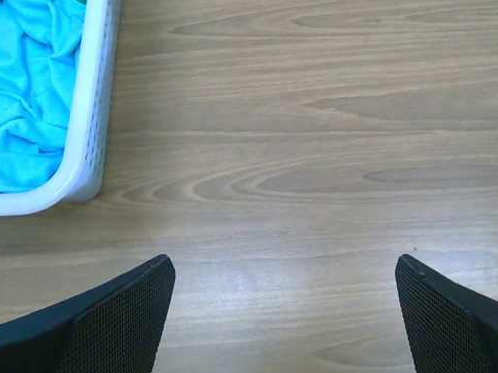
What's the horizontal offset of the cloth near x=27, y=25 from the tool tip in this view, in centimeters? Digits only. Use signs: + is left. 23
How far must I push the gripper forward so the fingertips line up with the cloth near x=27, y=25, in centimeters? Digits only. 26
